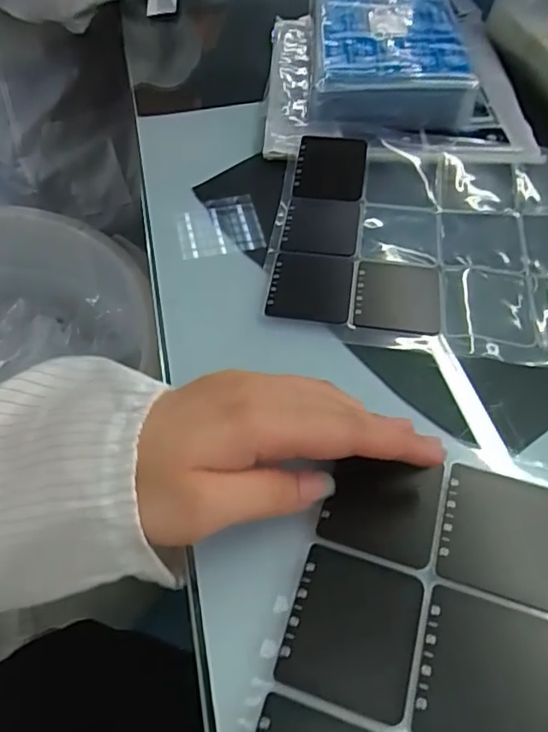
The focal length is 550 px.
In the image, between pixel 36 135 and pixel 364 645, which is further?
pixel 36 135

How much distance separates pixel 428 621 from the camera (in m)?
0.23

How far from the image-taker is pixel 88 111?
2.802 ft

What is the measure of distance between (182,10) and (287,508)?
62.6cm

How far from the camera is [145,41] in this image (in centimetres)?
66.1

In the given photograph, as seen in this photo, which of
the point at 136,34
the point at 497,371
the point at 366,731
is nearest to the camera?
the point at 366,731

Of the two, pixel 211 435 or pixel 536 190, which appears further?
pixel 536 190

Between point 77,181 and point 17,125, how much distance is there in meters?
0.11

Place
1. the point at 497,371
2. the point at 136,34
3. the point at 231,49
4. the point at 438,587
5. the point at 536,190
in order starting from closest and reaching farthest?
the point at 438,587
the point at 497,371
the point at 536,190
the point at 136,34
the point at 231,49

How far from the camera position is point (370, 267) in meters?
0.35

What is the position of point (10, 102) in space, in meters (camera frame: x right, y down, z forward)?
(-0.364, -0.364, 0.750)

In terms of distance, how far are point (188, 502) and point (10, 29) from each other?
0.72 meters

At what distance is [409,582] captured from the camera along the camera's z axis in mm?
234

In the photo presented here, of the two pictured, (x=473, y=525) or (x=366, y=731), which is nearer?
(x=366, y=731)

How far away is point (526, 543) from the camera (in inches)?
9.62

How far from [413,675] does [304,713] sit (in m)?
0.04

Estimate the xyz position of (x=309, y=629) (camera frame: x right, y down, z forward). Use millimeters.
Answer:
(14, 106, 225)

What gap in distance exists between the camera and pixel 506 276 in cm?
34.3

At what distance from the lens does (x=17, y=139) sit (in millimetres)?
780

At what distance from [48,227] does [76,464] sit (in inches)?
23.07

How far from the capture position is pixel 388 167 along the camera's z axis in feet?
1.35

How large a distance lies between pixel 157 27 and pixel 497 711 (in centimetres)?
69.9

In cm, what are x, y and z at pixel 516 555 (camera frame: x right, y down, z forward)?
(10.4, 8.1, 24.1)
